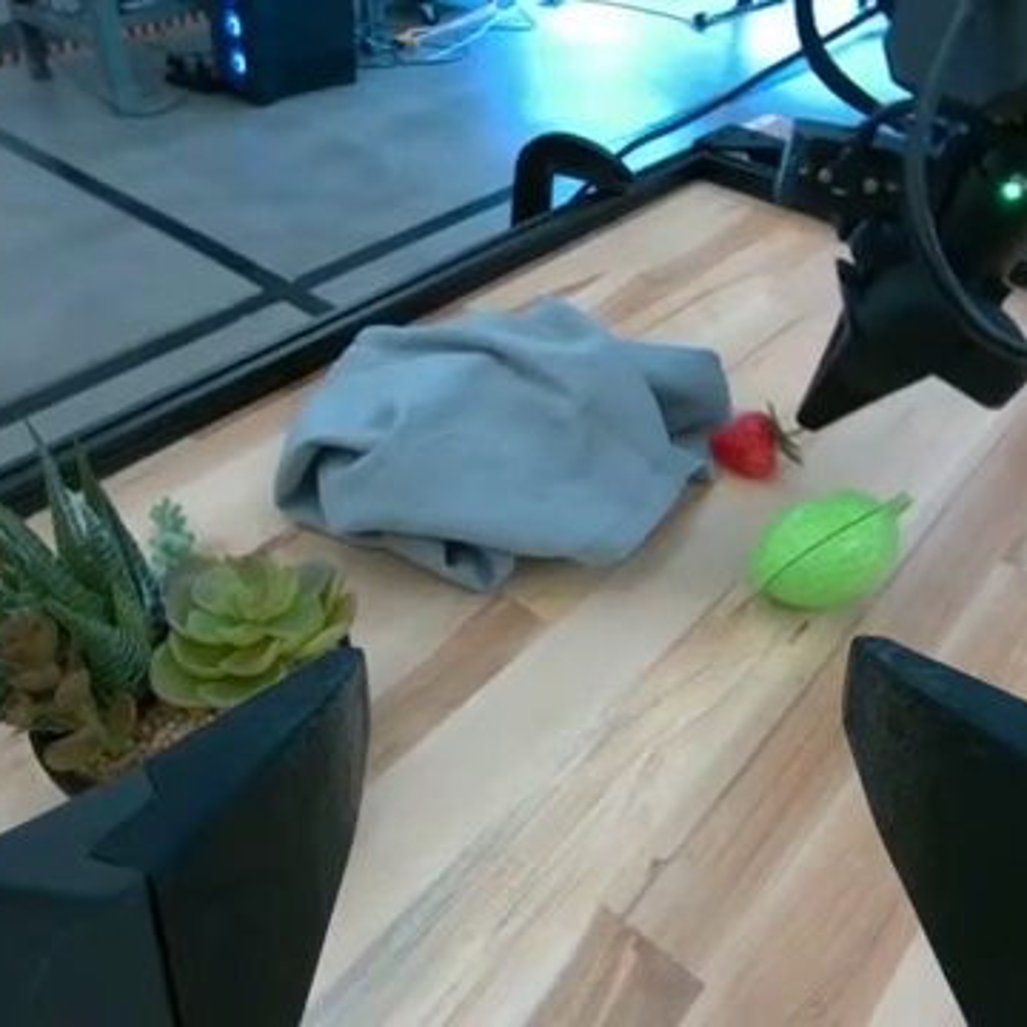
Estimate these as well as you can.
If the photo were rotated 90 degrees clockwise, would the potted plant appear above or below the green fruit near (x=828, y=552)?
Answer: Above
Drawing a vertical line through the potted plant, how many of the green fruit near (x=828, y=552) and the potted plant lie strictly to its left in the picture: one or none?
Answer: None
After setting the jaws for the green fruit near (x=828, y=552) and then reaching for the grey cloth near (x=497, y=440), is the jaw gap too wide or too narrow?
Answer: Too narrow
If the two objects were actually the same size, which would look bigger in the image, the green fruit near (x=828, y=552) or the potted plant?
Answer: The potted plant
